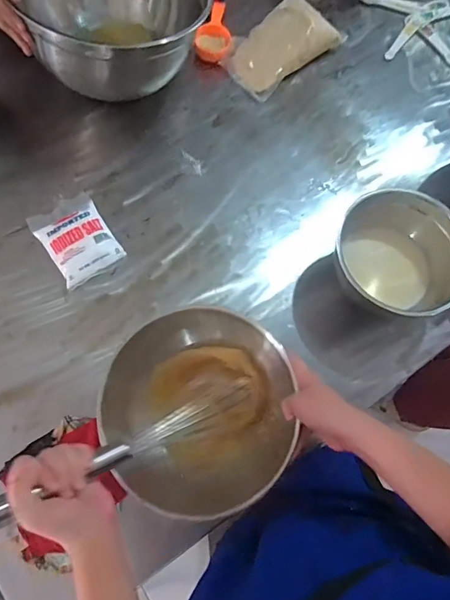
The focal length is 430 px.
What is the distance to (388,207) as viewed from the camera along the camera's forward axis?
2.096ft

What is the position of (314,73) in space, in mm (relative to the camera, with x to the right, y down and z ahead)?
(161, -412, 788)

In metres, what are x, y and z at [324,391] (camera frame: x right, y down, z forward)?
(0.103, 0.095, 0.452)

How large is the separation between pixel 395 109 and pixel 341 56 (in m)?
0.140

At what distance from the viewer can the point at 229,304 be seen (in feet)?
2.179

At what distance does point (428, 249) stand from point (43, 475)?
1.952 feet

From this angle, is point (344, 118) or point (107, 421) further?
point (344, 118)

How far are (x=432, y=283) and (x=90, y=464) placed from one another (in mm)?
532

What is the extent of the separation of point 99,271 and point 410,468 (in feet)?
1.566

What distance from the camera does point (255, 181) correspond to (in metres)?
0.739

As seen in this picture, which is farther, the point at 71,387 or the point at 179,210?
the point at 179,210

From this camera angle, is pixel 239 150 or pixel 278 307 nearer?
pixel 278 307

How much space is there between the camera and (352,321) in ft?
2.176

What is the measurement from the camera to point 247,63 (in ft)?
2.548

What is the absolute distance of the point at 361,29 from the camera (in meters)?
0.815

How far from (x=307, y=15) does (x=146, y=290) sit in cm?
57.4

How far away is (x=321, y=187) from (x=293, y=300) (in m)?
0.216

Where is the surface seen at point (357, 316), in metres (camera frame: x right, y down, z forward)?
(0.200, 0.026, 0.661)

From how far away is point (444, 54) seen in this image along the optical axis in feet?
2.681

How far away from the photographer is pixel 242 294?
67.2 cm

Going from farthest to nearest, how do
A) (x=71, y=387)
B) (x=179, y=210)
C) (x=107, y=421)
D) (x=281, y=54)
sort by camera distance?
(x=281, y=54), (x=179, y=210), (x=71, y=387), (x=107, y=421)

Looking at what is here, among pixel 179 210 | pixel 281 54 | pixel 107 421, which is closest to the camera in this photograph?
pixel 107 421

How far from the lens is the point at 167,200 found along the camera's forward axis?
2.285 ft
